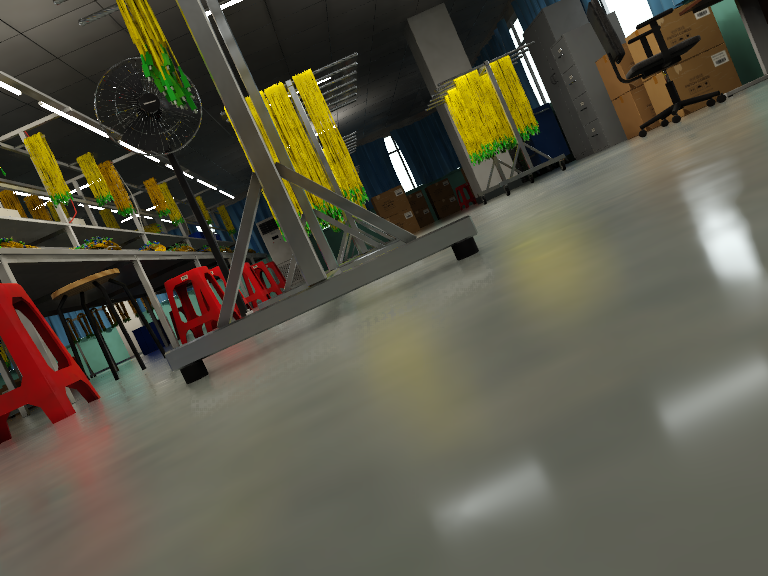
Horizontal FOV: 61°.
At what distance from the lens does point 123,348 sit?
16.510m

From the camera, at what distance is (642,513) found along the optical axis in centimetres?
16.2

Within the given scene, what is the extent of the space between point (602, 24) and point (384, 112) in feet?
34.753

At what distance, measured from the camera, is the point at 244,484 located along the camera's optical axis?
0.350 m

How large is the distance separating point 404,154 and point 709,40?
37.626 ft

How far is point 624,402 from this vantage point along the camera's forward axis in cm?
23.3

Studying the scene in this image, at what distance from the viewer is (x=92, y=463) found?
0.697 metres

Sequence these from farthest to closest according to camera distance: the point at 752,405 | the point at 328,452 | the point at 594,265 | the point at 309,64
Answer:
the point at 309,64
the point at 594,265
the point at 328,452
the point at 752,405

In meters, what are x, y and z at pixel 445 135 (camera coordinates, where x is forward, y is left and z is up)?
(16.581, -1.580, 3.918)

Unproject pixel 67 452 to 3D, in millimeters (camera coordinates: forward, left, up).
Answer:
(925, 454, -236)

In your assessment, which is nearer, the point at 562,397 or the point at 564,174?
the point at 562,397

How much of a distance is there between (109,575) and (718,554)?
269mm

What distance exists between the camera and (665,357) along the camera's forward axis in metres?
0.259

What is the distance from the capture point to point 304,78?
12.553ft

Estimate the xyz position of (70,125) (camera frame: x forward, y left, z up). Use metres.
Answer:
(7.211, 3.503, 1.816)

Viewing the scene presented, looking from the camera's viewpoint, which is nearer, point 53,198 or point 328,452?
point 328,452

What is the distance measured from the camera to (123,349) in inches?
650.06

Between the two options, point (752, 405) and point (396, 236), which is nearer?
point (752, 405)

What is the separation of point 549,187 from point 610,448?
9.292 feet

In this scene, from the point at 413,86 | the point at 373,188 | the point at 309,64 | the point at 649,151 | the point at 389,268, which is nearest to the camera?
the point at 389,268

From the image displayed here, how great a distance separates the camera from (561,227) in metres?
0.940

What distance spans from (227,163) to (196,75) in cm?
517.6

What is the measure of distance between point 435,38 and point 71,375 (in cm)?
783.3
